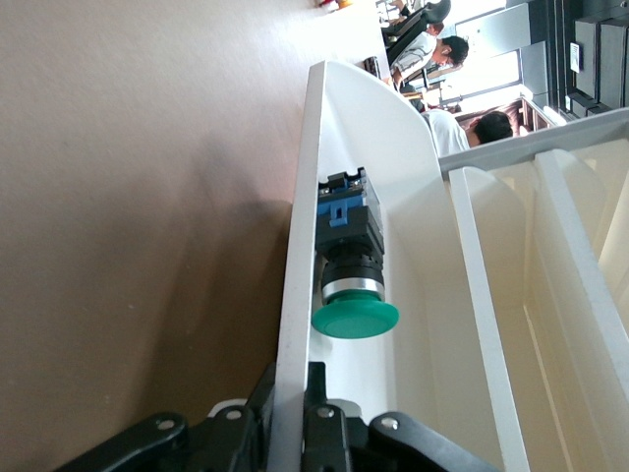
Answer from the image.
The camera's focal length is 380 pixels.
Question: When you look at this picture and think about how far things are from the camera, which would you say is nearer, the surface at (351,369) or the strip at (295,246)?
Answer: the strip at (295,246)

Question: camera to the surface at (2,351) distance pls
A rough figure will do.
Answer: roughly 124 millimeters

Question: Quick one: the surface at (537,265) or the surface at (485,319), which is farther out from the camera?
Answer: the surface at (537,265)

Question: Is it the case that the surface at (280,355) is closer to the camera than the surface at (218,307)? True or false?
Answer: true

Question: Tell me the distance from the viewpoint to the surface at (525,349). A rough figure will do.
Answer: roughly 517 millimeters

